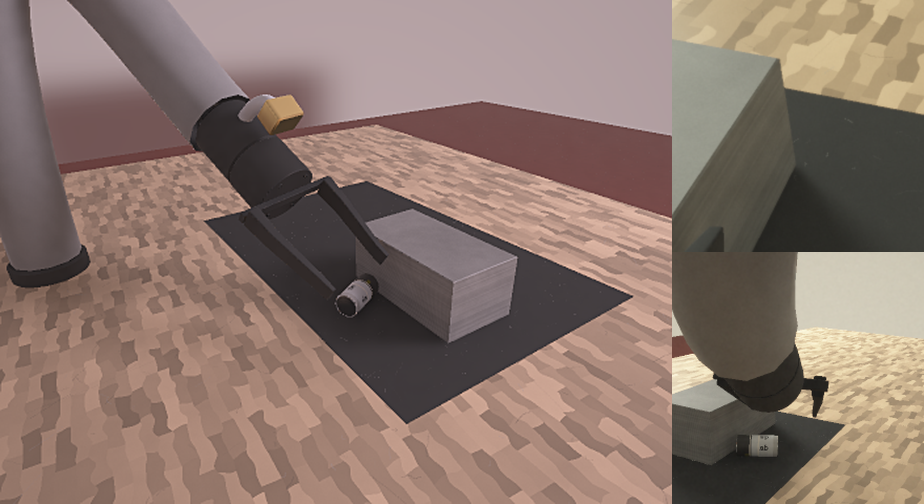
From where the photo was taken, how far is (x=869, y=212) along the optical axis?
223 millimetres

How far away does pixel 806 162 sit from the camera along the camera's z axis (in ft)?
0.813

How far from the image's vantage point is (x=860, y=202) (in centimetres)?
22.7

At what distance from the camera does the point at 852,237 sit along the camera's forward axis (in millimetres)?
215

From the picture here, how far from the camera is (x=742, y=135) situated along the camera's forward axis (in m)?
0.183
